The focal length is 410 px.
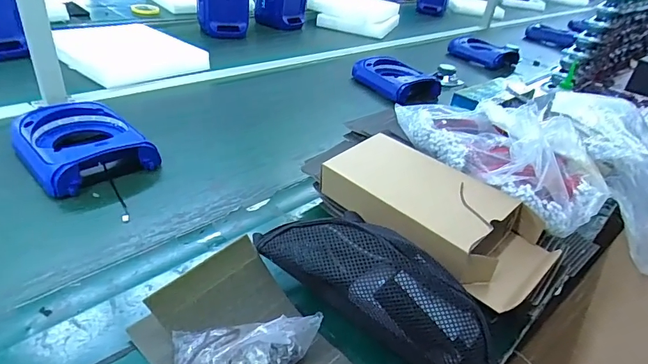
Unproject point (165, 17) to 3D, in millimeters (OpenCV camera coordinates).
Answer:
(-526, -547, 1368)

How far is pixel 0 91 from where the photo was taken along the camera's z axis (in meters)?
1.08

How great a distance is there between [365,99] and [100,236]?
69.2 cm

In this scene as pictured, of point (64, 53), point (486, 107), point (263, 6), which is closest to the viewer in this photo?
point (486, 107)

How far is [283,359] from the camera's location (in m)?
0.39

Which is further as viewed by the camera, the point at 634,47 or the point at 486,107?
the point at 634,47

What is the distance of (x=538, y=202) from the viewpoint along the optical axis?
1.633ft

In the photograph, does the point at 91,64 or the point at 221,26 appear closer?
the point at 91,64

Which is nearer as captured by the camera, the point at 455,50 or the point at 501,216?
the point at 501,216

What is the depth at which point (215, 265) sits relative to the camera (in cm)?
44.2

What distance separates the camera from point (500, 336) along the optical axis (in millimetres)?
467

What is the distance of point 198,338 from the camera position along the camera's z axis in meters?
0.39

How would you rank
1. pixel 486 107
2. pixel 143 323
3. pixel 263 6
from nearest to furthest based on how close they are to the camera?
1. pixel 143 323
2. pixel 486 107
3. pixel 263 6

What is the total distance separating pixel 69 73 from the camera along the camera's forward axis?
958 millimetres

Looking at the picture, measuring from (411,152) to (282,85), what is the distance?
60.2 centimetres

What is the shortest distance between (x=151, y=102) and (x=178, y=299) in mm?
604

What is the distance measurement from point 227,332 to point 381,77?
2.744 feet

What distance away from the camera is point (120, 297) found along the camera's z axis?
469mm

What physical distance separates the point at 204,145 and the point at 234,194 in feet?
0.60

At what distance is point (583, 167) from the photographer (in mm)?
510

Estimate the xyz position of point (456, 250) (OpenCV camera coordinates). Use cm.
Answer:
(14.6, 7.5, 45.2)

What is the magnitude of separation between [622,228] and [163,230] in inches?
29.32

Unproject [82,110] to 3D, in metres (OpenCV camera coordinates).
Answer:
(-0.419, -0.125, 0.715)
